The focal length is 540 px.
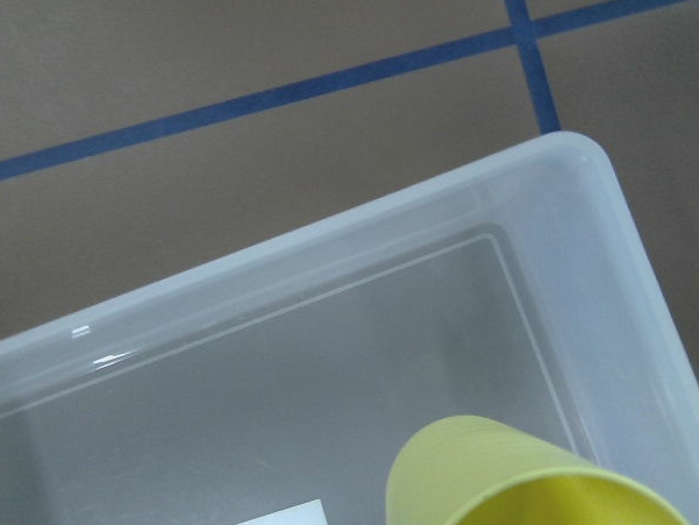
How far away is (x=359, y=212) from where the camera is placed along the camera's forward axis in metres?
0.162

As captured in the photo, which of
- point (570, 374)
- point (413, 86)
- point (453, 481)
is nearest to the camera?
point (453, 481)

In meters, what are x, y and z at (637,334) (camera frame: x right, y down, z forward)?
(0.090, 0.023, 0.167)

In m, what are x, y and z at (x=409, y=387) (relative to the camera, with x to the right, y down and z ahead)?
(0.029, 0.059, 0.256)

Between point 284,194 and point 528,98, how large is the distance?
129 mm

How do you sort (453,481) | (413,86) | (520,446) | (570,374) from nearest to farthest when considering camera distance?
(453,481) < (520,446) < (570,374) < (413,86)

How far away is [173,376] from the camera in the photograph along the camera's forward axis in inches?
10.37

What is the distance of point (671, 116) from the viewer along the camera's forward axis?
0.260 meters

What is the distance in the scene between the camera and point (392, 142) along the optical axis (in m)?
0.268

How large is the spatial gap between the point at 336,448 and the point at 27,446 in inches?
5.96

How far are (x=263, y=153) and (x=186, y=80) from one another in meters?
0.055

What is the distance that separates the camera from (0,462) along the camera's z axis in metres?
0.264

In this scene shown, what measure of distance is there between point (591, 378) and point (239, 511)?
174 mm

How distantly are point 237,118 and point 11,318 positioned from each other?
152 millimetres

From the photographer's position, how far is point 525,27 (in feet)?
0.883

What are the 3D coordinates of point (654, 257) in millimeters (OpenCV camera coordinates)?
(145, -2, 255)

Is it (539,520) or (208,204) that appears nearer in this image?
(539,520)

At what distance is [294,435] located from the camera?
0.258 meters

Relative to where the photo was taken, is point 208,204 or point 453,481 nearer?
point 453,481

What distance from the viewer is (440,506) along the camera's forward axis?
0.144 m

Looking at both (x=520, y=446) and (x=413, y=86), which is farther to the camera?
(x=413, y=86)

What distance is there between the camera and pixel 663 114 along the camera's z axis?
261mm

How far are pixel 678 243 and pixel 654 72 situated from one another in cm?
8.5
